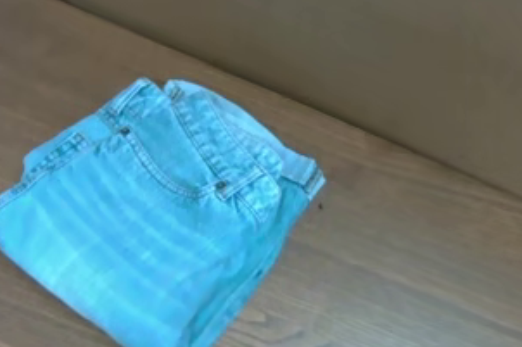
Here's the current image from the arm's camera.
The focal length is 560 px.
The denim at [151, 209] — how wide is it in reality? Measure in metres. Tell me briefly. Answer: To fit around the denim at [151, 209], the fingers should spread 0.241 metres.
